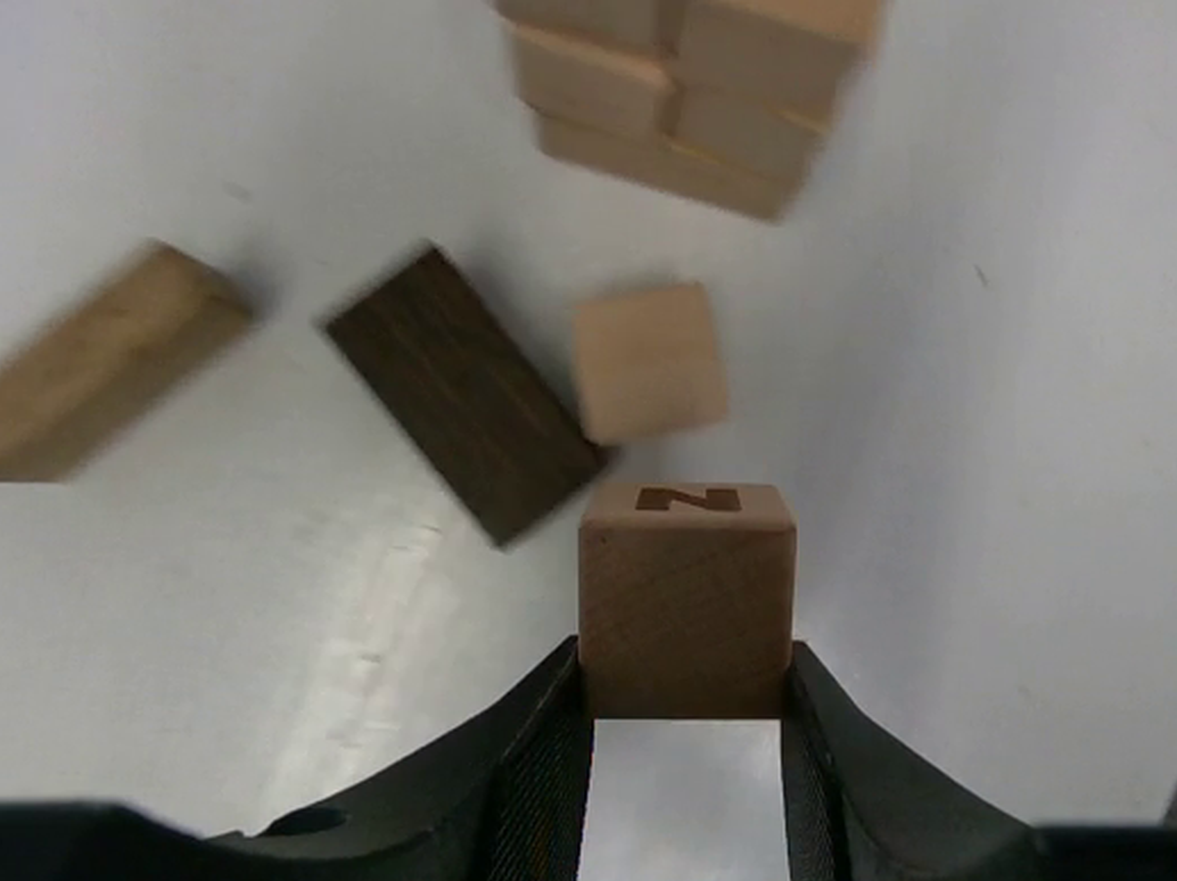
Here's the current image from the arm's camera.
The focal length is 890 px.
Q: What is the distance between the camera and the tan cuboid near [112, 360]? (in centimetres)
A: 17.7 centimeters
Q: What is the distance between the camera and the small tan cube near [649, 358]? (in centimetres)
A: 18.4 centimeters
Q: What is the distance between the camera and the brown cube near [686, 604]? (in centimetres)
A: 12.6 centimeters
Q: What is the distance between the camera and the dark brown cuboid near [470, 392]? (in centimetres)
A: 18.0 centimeters
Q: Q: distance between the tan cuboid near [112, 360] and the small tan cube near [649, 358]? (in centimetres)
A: 10.8 centimeters
